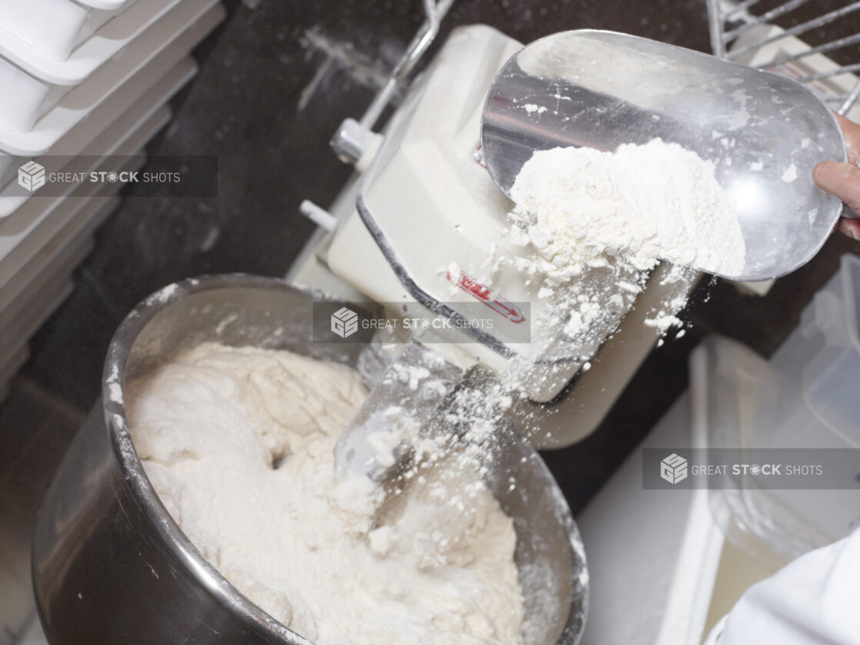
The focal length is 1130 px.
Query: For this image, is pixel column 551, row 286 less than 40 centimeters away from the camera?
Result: no
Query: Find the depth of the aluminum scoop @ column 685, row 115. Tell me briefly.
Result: Roughly 81.4 centimeters from the viewpoint.
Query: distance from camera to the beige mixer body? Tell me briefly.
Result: Somewhere near 79.8 centimeters.
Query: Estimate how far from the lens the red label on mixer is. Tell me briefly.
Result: It's 80.2 centimeters away.
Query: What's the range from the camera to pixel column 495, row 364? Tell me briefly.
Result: Estimated at 83.0 centimeters.
